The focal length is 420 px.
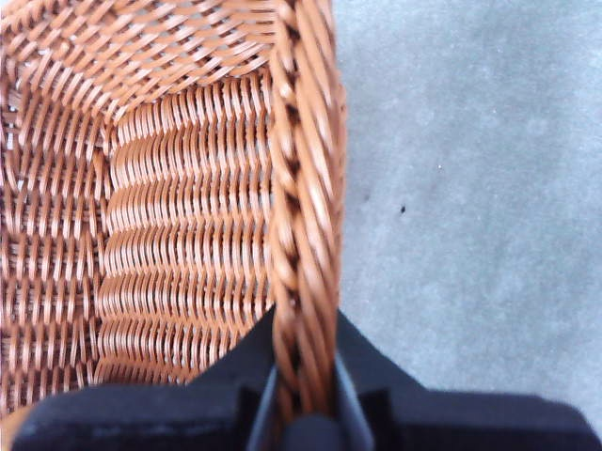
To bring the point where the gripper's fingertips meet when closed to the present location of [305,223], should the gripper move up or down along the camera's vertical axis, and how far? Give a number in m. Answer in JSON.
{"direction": "up", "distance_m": 0.026}

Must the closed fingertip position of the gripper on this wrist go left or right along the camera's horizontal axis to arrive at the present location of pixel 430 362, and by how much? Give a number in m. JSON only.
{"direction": "right", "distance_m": 0.068}

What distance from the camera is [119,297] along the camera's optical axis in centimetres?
24.0

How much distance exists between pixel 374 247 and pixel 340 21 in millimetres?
161

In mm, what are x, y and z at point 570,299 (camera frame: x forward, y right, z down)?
(216, 133, 38)

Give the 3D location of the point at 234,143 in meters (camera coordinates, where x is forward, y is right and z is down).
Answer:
(0.215, -0.037, -0.041)

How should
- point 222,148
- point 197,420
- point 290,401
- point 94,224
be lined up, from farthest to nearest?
1. point 94,224
2. point 222,148
3. point 290,401
4. point 197,420

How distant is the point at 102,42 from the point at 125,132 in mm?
58

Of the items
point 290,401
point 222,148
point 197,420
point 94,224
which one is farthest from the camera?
point 94,224

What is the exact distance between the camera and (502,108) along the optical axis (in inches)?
9.61

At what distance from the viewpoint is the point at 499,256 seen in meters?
0.231

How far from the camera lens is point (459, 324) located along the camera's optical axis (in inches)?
9.18

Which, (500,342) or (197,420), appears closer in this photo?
(197,420)

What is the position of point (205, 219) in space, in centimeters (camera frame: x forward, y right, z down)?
(21.4, -5.2, -0.2)

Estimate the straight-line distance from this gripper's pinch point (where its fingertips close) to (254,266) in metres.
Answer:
0.069

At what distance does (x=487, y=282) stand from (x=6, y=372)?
257 millimetres

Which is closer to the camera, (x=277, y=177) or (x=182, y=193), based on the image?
(x=277, y=177)

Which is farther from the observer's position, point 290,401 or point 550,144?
point 550,144

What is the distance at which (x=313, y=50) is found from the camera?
9.8cm

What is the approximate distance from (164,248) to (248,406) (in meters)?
0.163

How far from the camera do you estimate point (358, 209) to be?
26.7cm

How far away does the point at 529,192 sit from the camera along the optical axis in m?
0.232

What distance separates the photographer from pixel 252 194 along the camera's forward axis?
204mm

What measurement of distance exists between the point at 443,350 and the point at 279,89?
0.186 m

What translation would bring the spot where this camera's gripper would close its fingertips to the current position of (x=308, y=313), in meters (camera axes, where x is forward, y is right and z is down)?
(-0.044, 0.000, -0.007)

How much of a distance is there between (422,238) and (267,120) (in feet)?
0.372

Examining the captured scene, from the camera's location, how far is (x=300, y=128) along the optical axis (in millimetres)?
99
